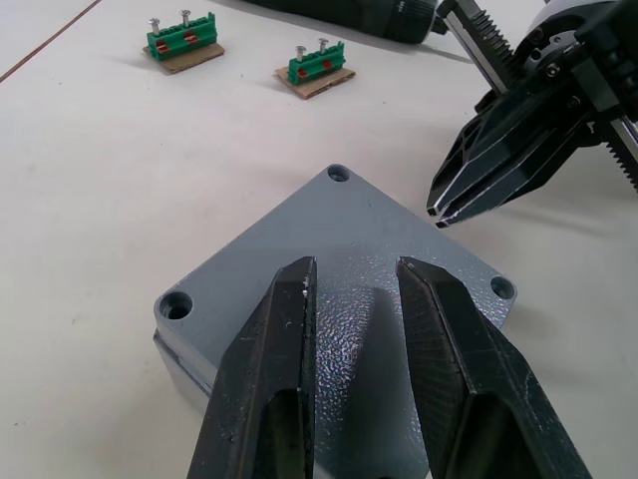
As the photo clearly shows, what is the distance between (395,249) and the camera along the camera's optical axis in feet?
0.398

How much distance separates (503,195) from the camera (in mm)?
133

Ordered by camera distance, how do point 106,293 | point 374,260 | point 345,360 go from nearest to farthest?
1. point 345,360
2. point 374,260
3. point 106,293

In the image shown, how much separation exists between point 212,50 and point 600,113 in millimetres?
224

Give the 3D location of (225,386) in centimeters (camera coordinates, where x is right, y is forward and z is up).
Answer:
(-1.5, 6.2, -2.4)

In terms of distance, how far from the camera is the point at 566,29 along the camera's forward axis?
143mm

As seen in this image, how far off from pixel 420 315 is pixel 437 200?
6.5 centimetres

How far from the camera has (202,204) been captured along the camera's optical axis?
18.9 centimetres

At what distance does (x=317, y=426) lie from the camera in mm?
84

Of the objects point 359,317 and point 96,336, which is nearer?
point 359,317

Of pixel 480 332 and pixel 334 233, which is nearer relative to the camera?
pixel 480 332

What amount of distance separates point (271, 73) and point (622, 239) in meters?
0.241

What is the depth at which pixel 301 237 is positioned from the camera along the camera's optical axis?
116 mm

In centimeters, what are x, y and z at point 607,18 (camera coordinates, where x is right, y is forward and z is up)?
(8.9, 12.0, 6.8)

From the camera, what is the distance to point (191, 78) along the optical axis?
24.4cm

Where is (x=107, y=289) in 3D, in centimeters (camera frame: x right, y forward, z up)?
(-8.6, 15.6, -2.1)

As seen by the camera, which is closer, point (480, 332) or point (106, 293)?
point (480, 332)

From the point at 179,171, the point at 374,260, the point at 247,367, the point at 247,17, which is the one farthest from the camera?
the point at 247,17

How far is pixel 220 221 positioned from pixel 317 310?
99mm

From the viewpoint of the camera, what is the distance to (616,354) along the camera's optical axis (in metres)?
0.180

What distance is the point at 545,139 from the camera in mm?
134
